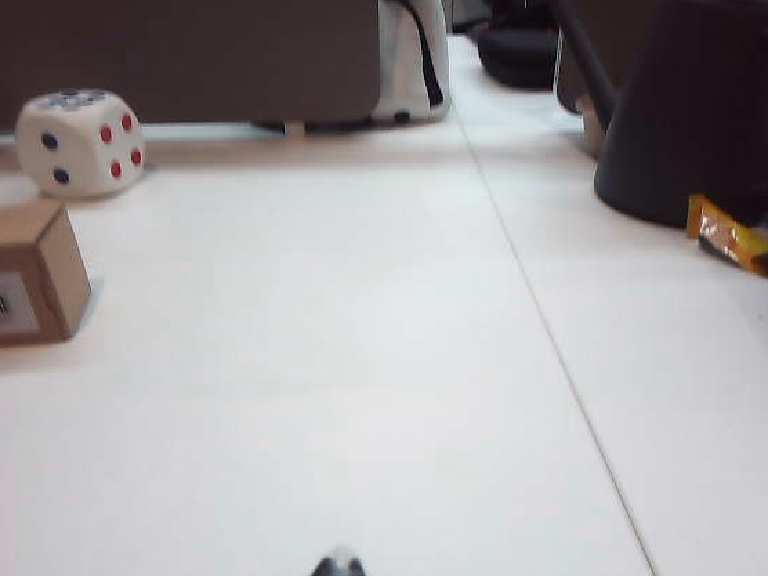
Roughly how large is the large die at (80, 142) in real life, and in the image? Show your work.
True size: about 10.3 cm
Edge pixels: (80, 90), (80, 198)
Apparent size = 198 - 90 = 108 px
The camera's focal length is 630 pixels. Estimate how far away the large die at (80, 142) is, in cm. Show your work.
Depth = focal length * true size / apparent size = 630 * 10.3 / 108 = 60.1 cm
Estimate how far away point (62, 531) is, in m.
0.27
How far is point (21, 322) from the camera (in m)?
0.37
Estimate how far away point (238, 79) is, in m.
0.70
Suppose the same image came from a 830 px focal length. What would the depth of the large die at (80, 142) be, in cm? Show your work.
Depth = focal length * true size / apparent size = 830 * 10.3 / 108 = 79.2 cm
